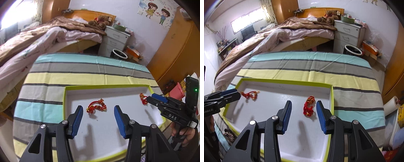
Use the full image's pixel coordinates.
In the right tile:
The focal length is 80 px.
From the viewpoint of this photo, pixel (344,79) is 0.188 m away.
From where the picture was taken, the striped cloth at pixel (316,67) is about 0.226 m away.
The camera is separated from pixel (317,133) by 0.119 m.
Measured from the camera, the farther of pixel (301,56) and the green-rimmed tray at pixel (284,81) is pixel (301,56).
